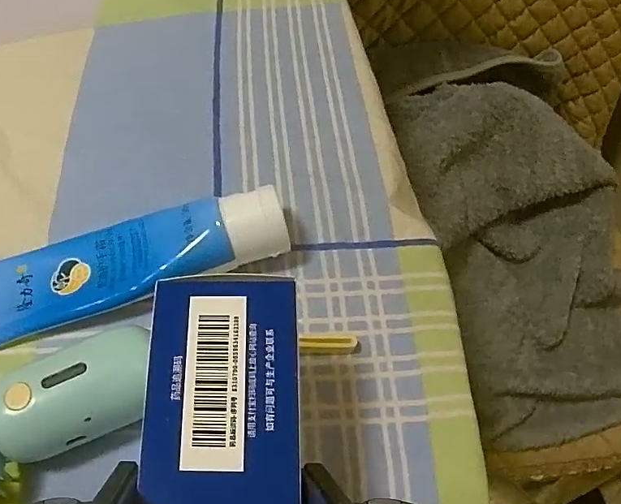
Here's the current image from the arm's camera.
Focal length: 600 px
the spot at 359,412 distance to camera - 21 cm
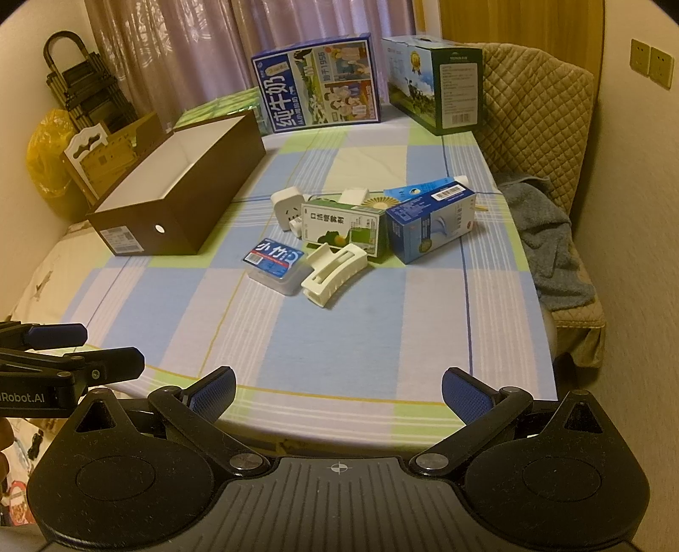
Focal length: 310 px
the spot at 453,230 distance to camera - 39 cm
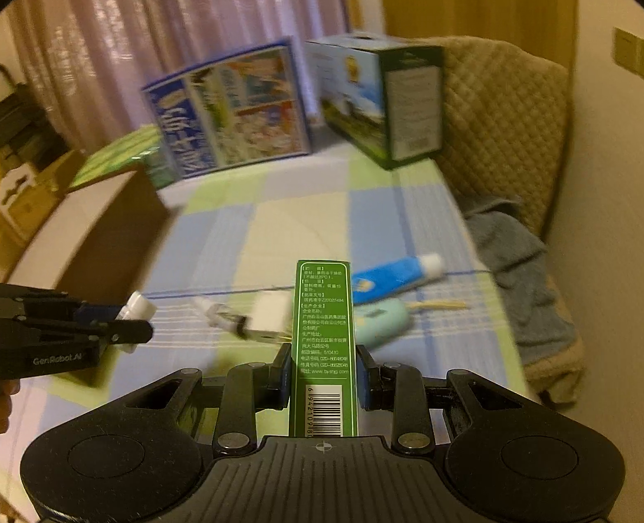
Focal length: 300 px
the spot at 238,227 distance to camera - 45 cm
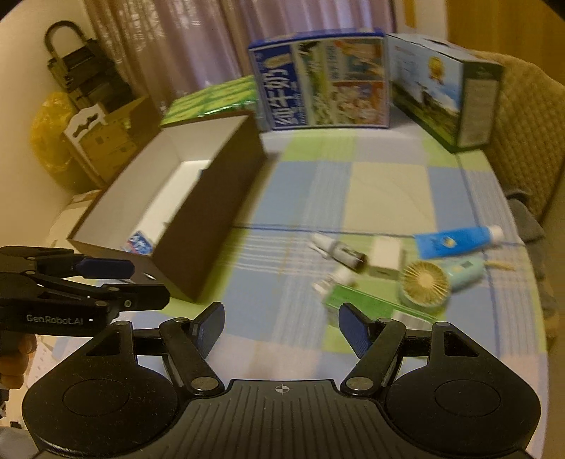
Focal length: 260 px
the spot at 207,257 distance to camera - 38 cm
